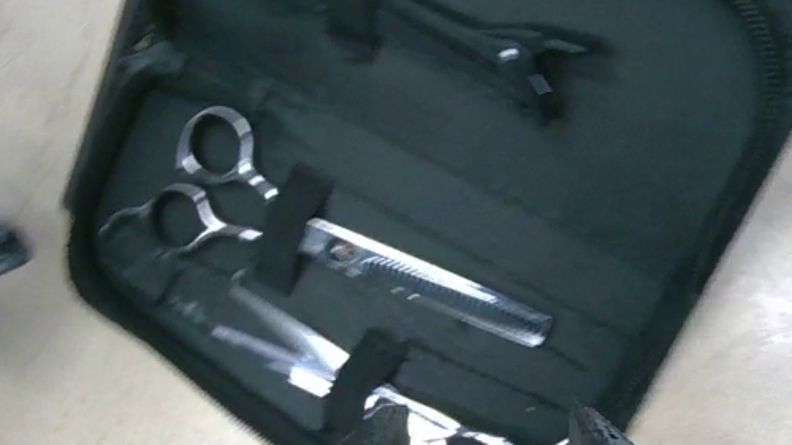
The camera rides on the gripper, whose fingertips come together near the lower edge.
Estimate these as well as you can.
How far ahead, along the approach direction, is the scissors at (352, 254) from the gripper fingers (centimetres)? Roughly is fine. 9
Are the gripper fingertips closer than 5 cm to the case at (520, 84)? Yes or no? No.
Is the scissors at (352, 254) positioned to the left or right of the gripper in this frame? left
